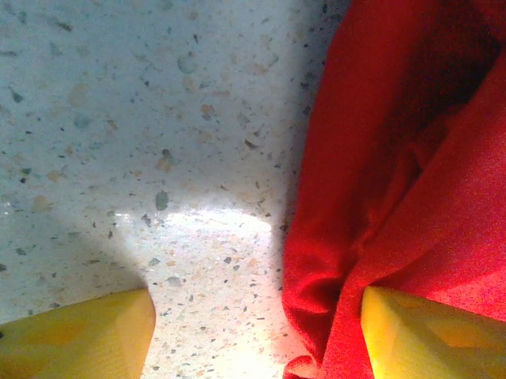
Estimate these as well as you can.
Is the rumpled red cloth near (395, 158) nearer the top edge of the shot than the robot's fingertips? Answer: yes
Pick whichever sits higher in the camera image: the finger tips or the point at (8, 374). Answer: the finger tips
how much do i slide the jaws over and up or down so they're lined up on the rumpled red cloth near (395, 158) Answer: right 3.7 cm, up 4.3 cm
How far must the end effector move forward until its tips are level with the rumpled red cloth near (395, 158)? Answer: 1.1 cm
